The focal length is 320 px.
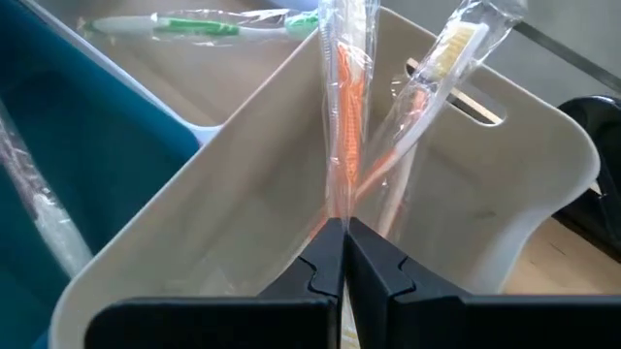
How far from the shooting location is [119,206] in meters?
0.19

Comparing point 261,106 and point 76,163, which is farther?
point 76,163

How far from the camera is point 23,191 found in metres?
0.16

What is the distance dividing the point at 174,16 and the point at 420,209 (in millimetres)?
213

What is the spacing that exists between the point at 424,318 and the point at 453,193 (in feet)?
0.56

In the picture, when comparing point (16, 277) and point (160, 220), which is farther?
point (16, 277)

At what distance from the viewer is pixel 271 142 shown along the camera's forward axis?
17.2 cm

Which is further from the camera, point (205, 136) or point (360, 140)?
point (205, 136)

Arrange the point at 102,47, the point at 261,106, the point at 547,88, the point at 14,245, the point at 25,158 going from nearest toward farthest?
the point at 261,106
the point at 25,158
the point at 14,245
the point at 102,47
the point at 547,88

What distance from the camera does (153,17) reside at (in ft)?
0.72

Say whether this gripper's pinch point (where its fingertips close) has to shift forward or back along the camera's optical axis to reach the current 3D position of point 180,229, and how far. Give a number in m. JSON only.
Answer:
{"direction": "forward", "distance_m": 0.031}

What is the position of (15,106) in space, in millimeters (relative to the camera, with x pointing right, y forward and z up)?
(-206, 211, 46)

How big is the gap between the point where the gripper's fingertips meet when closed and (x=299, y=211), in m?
0.09

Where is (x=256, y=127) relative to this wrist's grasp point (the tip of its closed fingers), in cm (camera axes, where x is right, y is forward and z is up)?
(-3.8, 3.7, 4.0)

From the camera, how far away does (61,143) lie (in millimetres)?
205

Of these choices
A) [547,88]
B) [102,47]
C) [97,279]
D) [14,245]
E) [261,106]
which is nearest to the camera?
[97,279]

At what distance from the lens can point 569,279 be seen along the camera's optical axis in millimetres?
196

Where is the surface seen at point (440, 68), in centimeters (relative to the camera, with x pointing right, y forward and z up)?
(5.5, 13.9, 4.7)

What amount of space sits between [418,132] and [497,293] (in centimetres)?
7.8

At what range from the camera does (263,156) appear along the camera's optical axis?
0.17 m

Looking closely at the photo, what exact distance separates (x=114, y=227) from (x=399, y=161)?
0.17 m

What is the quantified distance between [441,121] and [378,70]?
48 millimetres

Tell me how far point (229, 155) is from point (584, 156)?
15.4 cm

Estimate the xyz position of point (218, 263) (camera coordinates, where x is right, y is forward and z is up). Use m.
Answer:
(-0.057, 0.183, -0.052)

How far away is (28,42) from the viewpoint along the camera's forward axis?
0.20m

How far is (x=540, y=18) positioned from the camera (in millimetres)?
277

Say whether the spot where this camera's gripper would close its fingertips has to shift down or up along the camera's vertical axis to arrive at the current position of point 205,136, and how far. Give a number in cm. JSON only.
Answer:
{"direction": "up", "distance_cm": 3.6}
